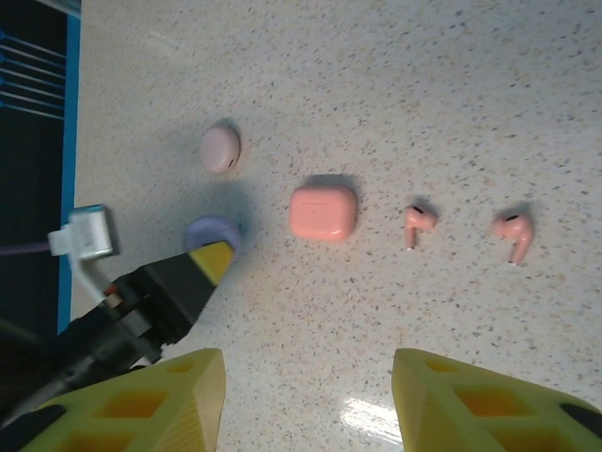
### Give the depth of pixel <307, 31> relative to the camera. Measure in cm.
About 33.0 cm

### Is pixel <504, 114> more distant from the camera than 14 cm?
Yes

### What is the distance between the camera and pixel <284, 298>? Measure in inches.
About 13.3 in

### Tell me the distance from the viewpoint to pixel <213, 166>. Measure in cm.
About 37.4 cm

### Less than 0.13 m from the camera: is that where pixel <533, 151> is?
No

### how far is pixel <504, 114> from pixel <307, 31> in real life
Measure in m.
About 0.189 m

